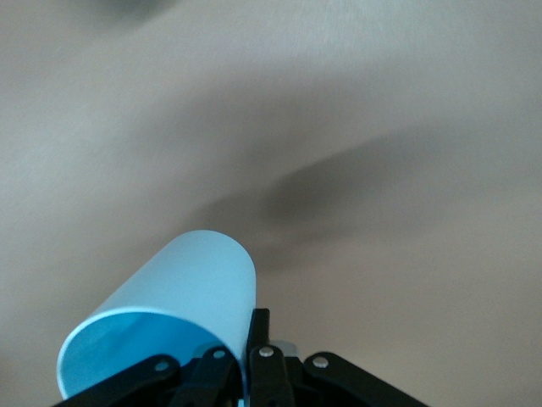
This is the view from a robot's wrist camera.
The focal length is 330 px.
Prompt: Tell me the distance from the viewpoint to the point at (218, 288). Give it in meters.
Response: It's roughly 0.131 meters from the lens.

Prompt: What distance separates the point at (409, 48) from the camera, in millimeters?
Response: It's roughly 202 millimeters from the lens.

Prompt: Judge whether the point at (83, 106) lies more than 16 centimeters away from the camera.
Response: Yes.

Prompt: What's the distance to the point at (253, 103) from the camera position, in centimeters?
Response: The depth is 22.6 centimeters.

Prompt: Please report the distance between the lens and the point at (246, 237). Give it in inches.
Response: Estimated at 10.6 inches.

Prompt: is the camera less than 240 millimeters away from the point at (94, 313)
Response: Yes.

